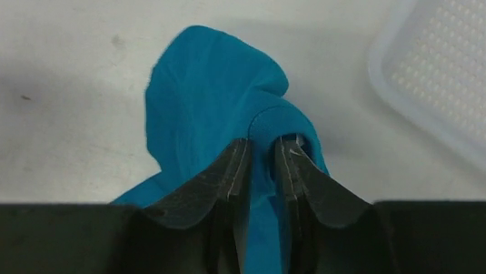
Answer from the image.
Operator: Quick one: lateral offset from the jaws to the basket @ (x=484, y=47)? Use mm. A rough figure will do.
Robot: 258 to the right
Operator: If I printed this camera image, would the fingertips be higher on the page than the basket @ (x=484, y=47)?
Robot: no
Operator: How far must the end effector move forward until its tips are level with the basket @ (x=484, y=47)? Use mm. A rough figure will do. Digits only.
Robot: 222
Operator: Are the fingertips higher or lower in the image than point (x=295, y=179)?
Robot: higher
